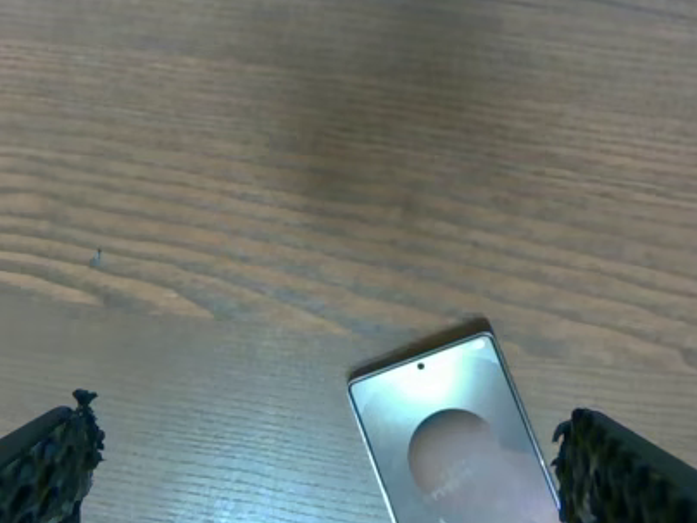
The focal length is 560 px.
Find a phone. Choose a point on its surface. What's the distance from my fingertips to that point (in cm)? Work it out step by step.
Where the fingertips would meet: pixel (322, 443), depth ~ 9.5 cm
Phone: pixel (456, 458), depth ~ 27.1 cm
Forward = object depth - fingertip depth = 27.1 - 9.5 = 17.6 cm
Right of the fingertips ~ 6.3 cm
Down from the fingertips ~ 6.9 cm
Straight-line distance = sqrt(forward**2 + right**2 + down**2) = sqrt(17.6**2 + 6.3**2 + 6.9**2) = 19.9 cm
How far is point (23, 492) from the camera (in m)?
0.08
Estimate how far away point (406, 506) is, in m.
0.27
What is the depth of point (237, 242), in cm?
29.8
